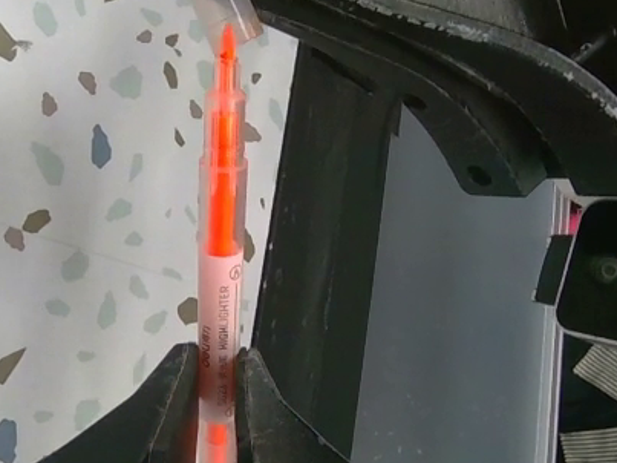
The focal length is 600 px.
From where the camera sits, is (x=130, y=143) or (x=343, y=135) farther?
(x=343, y=135)

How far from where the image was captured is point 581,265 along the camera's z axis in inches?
7.36

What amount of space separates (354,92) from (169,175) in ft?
0.601

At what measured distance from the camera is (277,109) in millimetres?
379

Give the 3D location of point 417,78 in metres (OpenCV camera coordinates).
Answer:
(0.025, -0.036, 0.145)

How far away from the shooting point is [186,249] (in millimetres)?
312

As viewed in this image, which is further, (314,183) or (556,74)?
(314,183)

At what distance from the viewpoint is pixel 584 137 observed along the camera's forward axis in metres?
0.144

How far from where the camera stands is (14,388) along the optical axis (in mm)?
233

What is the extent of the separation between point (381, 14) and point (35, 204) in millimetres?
185

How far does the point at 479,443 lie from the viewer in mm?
594

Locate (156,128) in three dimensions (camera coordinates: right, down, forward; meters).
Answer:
(-0.078, -0.053, 0.301)

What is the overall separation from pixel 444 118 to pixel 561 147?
0.029 m

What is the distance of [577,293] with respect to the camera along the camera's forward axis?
0.185 metres

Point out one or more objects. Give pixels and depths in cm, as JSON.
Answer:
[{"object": "orange highlighter", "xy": [221, 192], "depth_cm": 11.9}]

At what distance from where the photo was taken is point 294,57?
1.291ft

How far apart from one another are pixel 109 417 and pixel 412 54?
97mm

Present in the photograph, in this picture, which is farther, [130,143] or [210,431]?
[130,143]
